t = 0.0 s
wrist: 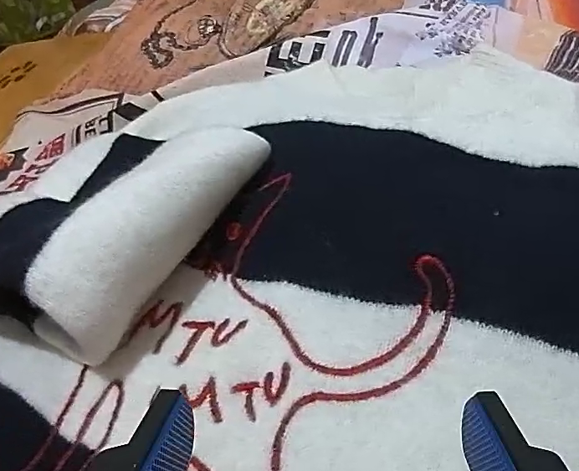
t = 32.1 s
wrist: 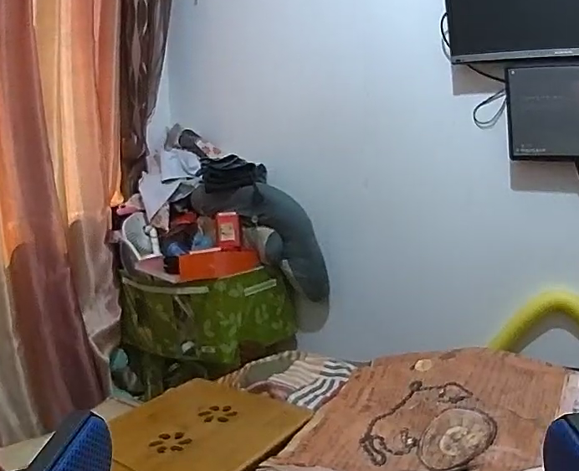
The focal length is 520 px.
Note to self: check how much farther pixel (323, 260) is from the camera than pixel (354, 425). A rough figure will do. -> 1074mm
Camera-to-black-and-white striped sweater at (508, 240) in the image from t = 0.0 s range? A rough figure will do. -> 192mm
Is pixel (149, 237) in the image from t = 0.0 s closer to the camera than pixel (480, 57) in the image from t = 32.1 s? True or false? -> true
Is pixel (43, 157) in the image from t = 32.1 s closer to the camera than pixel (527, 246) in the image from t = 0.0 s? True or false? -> false
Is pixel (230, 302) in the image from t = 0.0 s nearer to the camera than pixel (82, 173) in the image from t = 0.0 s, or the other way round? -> pixel (230, 302) in the image from t = 0.0 s
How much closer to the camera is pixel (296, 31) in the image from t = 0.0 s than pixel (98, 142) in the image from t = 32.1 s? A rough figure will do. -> 1530mm
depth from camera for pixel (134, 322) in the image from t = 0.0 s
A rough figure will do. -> 225mm
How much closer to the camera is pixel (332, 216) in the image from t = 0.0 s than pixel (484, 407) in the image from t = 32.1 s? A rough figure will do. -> 566mm
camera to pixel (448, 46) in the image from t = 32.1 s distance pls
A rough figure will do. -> 1529mm
